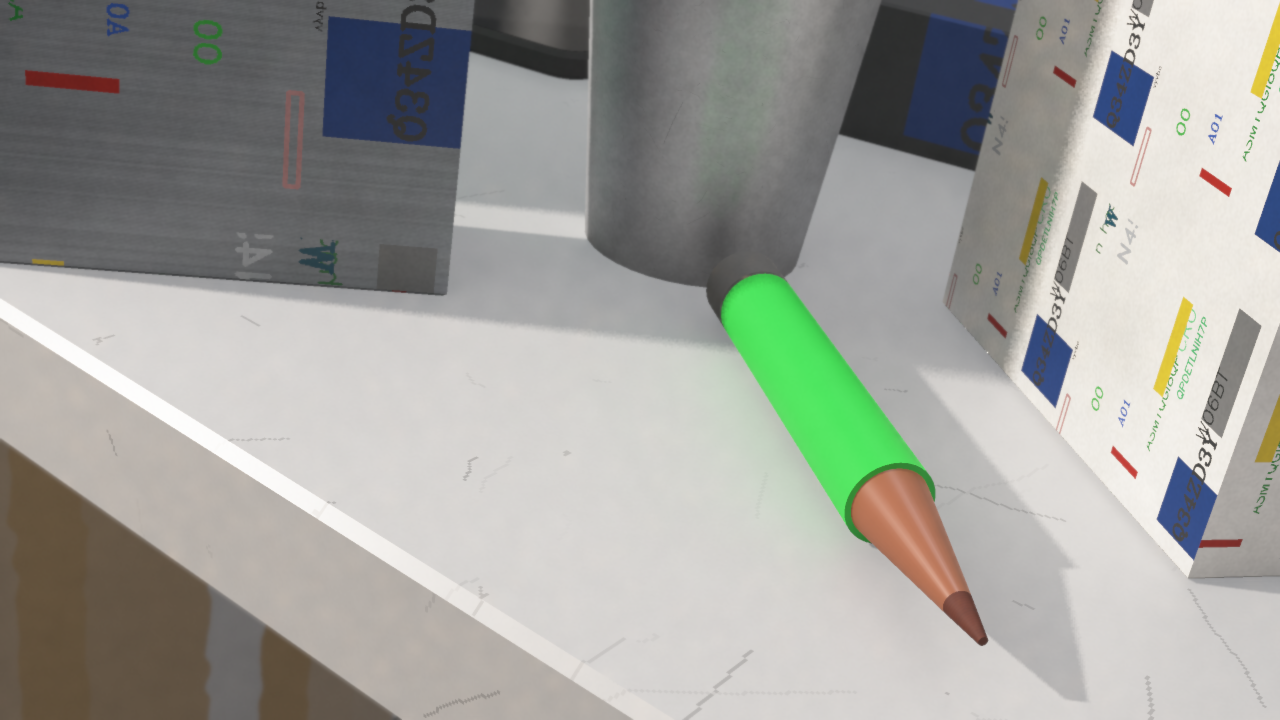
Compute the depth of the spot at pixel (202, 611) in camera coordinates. Roughly 123.6 cm
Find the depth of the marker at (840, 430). Roughly 25.6 cm
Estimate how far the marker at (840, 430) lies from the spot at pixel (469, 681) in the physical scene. Roughly 7.2 cm
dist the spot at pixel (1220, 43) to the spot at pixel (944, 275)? Roughly 11.4 cm
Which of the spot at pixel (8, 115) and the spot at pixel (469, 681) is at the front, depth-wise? The spot at pixel (469, 681)
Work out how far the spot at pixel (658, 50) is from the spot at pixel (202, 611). Roughly 102.3 cm
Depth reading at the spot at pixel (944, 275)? Roughly 35.7 cm
